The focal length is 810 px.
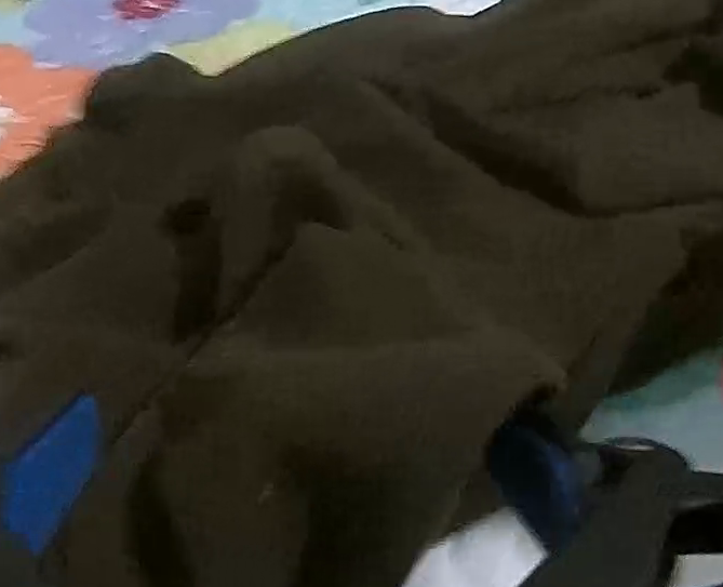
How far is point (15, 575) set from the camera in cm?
6.8

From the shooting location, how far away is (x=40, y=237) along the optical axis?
0.266 metres

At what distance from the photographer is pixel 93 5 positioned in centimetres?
47.6

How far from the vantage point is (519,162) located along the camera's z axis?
26.7 cm

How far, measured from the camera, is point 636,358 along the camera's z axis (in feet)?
0.795

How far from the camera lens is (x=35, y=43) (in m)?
0.436
